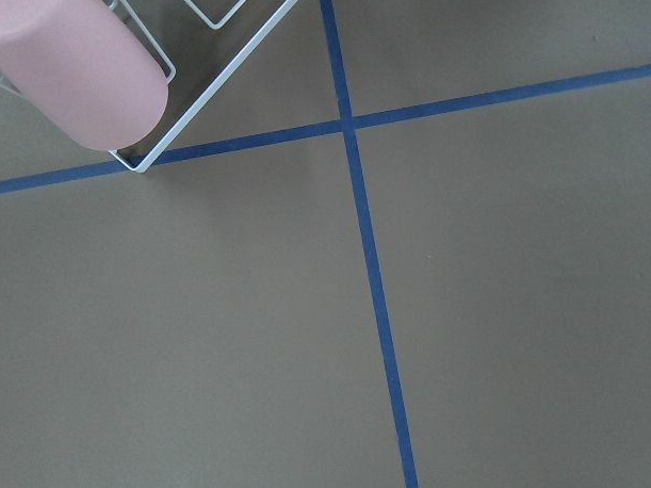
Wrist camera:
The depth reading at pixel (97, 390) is 399 millimetres.
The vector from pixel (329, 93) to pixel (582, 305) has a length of 263 millimetres.
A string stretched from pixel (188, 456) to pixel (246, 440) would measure 49 millimetres.
